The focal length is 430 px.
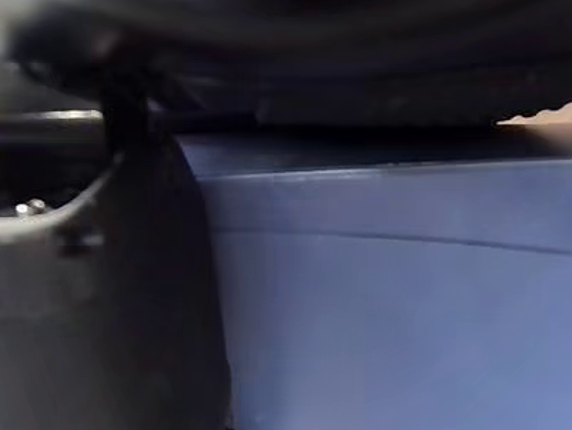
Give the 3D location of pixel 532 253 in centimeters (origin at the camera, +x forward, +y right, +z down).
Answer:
(5.9, 3.4, 0.5)

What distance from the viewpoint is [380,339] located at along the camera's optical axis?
80 millimetres

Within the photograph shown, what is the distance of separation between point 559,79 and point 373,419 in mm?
65

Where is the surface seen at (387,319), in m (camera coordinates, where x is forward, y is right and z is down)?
(0.079, 0.019, 0.019)

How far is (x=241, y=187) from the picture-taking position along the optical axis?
0.065 metres

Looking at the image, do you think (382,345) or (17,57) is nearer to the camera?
(17,57)

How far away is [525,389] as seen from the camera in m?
0.074

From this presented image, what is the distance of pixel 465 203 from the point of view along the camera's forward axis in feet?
0.188

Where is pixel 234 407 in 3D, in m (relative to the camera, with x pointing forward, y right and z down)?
(0.076, -0.009, 0.035)

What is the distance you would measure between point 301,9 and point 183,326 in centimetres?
4.0

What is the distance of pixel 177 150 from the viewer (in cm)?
6.3

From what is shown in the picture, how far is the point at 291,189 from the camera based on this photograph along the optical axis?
0.209 feet

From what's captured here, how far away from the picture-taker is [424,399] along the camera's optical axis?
8.6 centimetres

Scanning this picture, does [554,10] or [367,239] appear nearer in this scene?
[554,10]

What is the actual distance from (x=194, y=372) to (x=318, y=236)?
2.7 cm

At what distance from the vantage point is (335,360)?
7.6 centimetres

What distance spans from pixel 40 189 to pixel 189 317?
0.024m

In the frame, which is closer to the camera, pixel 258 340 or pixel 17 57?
pixel 17 57

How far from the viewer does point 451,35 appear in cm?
4.4

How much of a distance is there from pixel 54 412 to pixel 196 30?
4.6 cm
